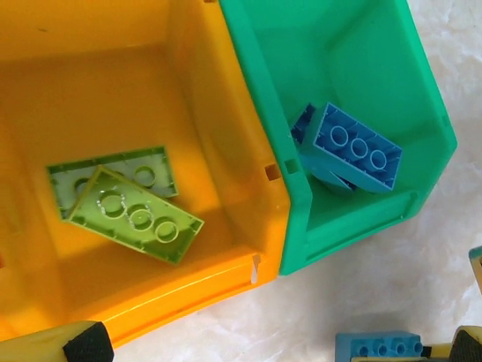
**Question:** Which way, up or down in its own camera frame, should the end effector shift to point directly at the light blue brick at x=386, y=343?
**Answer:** Should be down.

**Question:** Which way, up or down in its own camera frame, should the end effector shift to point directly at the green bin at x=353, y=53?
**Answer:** Should be up.

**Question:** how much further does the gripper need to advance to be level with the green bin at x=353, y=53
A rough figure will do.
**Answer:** That'd be 21 cm.

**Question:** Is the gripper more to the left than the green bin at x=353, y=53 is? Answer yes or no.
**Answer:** yes

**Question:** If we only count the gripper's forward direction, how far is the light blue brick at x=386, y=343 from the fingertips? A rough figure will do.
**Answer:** About 11 cm along the axis.

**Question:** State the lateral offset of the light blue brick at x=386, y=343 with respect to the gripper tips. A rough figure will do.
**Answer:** For the light blue brick at x=386, y=343: 8 cm right.

